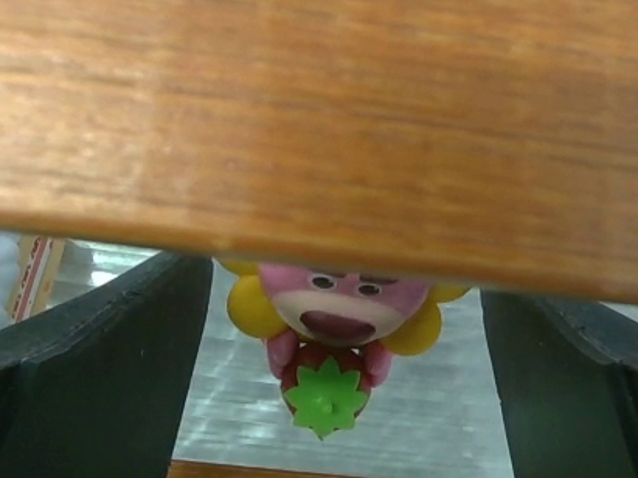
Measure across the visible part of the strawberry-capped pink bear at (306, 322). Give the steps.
Real size ≈ 4.8 cm
Endpoints: (230, 315), (438, 335)
Size in the image = √((438 - 230)² + (335 - 315)²) = 209 px
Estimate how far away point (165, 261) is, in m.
0.125
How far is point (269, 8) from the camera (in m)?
0.034
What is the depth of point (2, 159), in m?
0.030
